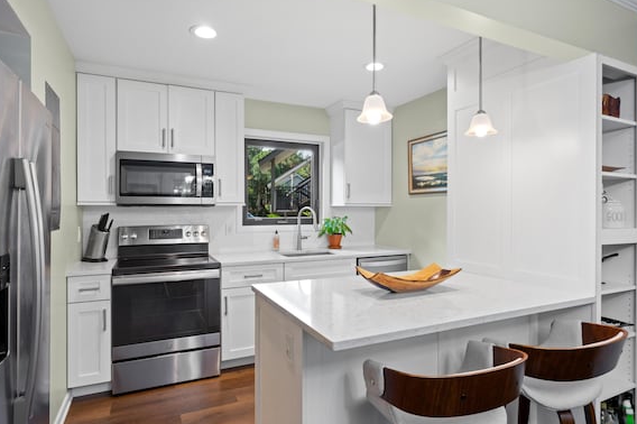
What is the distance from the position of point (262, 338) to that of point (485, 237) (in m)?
1.55

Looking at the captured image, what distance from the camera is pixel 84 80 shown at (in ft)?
9.23

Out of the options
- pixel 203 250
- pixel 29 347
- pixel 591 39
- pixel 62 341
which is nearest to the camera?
pixel 29 347

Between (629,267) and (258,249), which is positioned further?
(258,249)

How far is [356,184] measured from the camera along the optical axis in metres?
3.94

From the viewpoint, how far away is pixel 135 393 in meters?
2.72

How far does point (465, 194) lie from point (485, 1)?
1302 millimetres

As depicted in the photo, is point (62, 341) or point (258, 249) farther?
point (258, 249)

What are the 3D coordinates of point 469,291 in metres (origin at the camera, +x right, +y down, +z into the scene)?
(0.75, 0.40, 1.92)

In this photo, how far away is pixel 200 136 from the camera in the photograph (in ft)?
10.6

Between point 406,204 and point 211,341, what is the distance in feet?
7.51

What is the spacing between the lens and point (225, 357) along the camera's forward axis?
3.05 meters

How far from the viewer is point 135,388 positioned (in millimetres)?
2714

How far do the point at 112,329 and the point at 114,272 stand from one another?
41 cm

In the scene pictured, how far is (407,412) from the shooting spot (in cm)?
117

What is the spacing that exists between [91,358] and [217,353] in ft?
2.87

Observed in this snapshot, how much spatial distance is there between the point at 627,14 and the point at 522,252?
1447mm

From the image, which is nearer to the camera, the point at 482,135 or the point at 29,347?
the point at 29,347

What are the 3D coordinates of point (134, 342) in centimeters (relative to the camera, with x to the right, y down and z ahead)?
(-135, 95, 272)

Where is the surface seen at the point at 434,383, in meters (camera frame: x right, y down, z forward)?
(0.34, 0.51, 1.13)

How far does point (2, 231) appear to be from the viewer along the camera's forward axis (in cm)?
91

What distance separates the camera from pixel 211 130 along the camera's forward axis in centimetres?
327

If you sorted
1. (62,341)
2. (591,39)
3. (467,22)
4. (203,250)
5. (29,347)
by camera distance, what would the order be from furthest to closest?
(203,250), (62,341), (591,39), (467,22), (29,347)
